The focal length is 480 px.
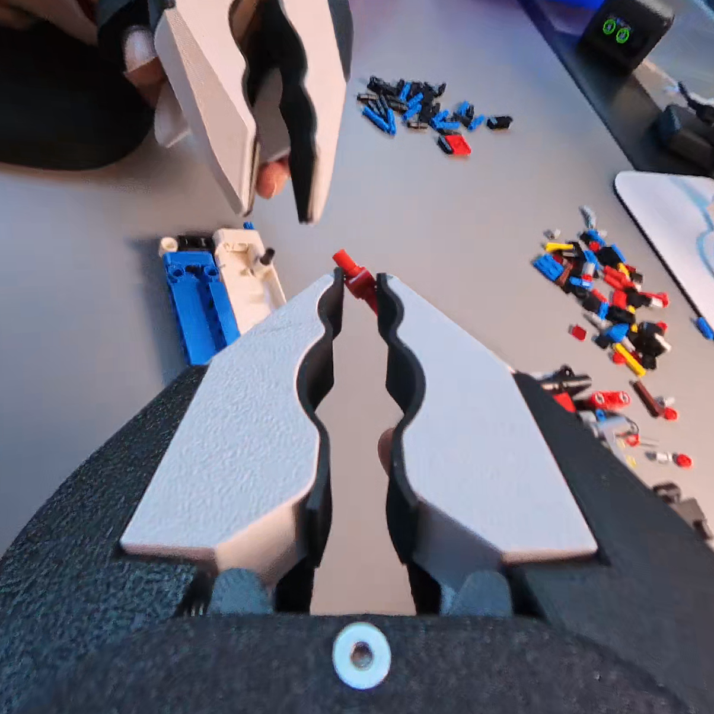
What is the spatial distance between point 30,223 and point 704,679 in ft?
0.882

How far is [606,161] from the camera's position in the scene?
16.24 inches

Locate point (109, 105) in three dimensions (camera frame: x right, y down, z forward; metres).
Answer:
(-0.130, -0.134, 0.243)

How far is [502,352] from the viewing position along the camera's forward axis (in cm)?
27.0

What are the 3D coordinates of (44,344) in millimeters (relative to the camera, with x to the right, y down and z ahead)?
(-127, -7, 197)

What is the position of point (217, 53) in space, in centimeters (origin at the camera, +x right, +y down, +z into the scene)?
(-4.5, -9.9, 14.7)

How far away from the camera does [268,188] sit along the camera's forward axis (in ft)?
0.703

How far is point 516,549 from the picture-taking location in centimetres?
6.5

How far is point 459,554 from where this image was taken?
0.232ft

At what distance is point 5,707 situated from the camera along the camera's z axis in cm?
5.3

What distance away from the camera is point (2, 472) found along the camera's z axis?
0.570 feet

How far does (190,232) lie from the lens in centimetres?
24.4

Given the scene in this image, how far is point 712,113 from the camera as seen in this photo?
17.43 inches

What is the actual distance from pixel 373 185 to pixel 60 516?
0.903ft
